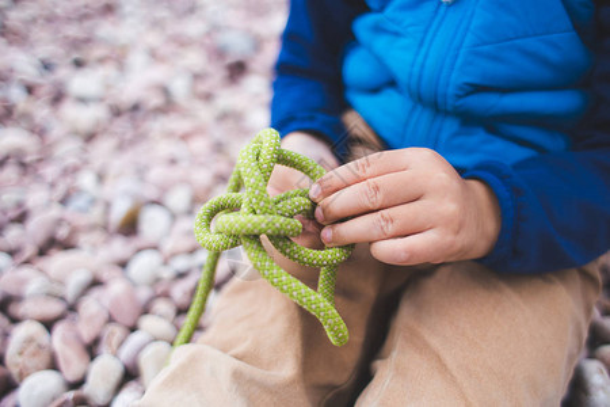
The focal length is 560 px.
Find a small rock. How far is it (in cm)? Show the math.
Pixel: (69, 352)
Edges: (61, 320), (77, 380)
Span in the image = √((77 - 61)² + (380 - 320)²) = 62 px
Actual span ≈ 4.6 cm
Distance from the camera = focal length · actual span / span in the image = 560 · 4.6 / 62 = 41.5 cm
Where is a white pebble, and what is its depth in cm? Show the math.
Pixel: (153, 360)
Edges: (143, 383), (163, 342)
Span in the image = √((163 - 143)² + (383 - 342)²) = 46 px
Actual span ≈ 3.3 cm
Distance from the camera = focal length · actual span / span in the image = 560 · 3.3 / 46 = 40.2 cm
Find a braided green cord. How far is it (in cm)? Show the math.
Pixel: (274, 229)
Edges: (241, 151), (334, 343)
Span in the image = √((334 - 241)² + (343 - 151)²) = 213 px
Actual span ≈ 11.4 cm
Distance from the camera = focal length · actual span / span in the image = 560 · 11.4 / 213 = 30.0 cm
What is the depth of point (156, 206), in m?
0.549
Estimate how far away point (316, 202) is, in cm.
31.7
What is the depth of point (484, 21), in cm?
35.6
